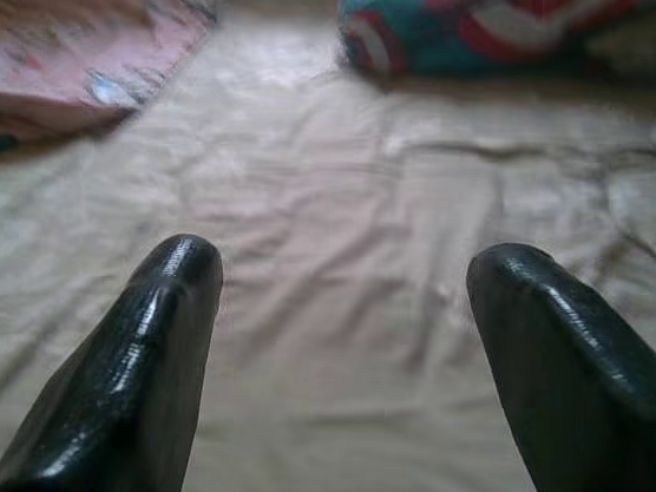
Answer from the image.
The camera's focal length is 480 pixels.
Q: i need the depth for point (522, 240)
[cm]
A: approximately 55.8 centimeters
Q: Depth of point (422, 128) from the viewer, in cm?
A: approximately 77.6 centimeters
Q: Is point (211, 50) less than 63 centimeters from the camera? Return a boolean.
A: false
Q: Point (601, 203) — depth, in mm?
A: approximately 627 millimeters
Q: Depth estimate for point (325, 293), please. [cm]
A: approximately 47.0 centimeters
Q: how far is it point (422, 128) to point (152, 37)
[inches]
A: approximately 25.0 inches
